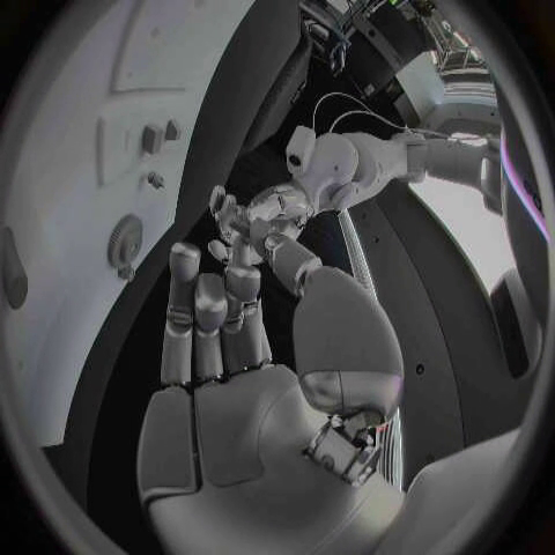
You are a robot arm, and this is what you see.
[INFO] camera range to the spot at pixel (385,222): 197 cm.
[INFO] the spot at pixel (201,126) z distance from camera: 20 cm.
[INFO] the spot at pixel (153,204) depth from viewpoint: 19 cm.
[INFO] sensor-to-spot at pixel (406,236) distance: 163 cm.
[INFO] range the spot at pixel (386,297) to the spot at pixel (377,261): 47 cm.
